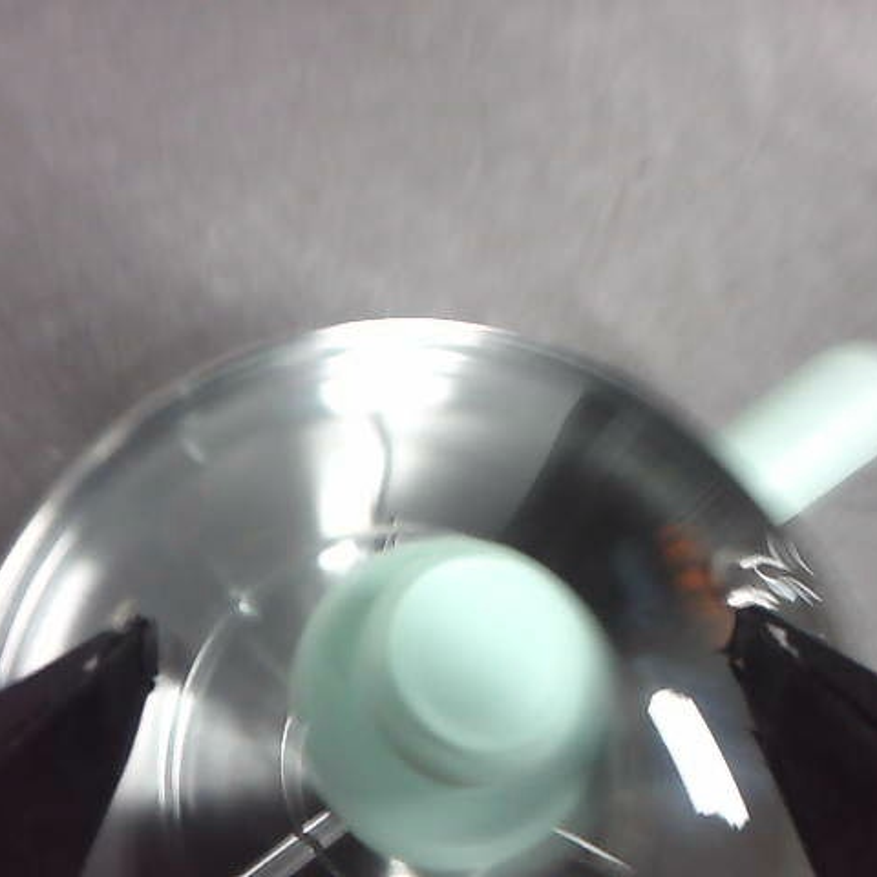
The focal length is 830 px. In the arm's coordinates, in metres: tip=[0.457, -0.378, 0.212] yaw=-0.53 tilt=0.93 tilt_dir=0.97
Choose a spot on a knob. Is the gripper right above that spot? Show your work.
Knob: at (454, 704)
Spot straight below the gripper: (453, 638)
Gap right in the picture: about -0.001 m
Gap up in the picture: about -0.014 m
Picture right, in the arm's axes = (cos(yaw), sin(yaw)) = (cos(-0.53), sin(-0.53)) = (0.863, -0.506)
Picture up, in the arm's axes = (-sin(yaw), cos(yaw)) = (0.506, 0.863)
Move = gap right * picture right + gap up * picture up = -0.001 * (0.863, -0.506) + (-0.014) * (0.506, 0.863) = (-0.008, -0.012) m
Goal = tip + move = (0.457, -0.378) + (-0.008, -0.012) = (0.449, -0.390) m
Distance to move = sqrt((-0.008)^2 + (-0.012)^2) = 0.014 m
Lined up (within 0.02 m)? 0.014 < 0.02, so yes
